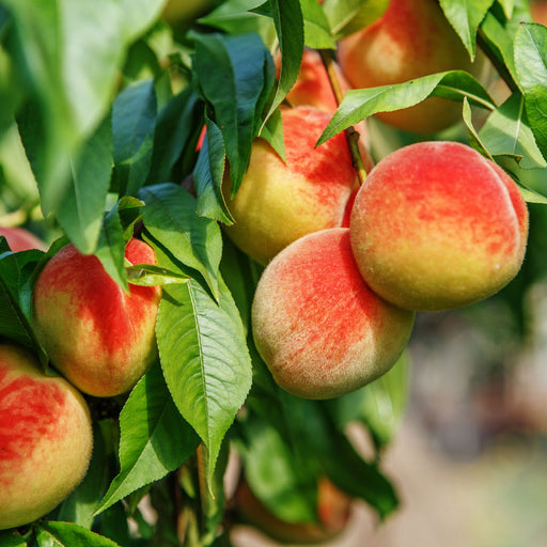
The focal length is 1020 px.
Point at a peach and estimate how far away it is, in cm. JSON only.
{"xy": [437, 227], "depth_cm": 39.8}
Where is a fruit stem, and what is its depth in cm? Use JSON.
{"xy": [350, 129], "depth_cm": 46.3}
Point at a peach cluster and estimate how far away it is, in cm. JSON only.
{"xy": [389, 267], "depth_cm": 40.6}
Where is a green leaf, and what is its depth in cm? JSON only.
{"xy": [203, 359], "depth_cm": 41.3}
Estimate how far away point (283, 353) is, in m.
0.43
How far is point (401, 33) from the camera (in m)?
0.50
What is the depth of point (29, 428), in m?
0.41
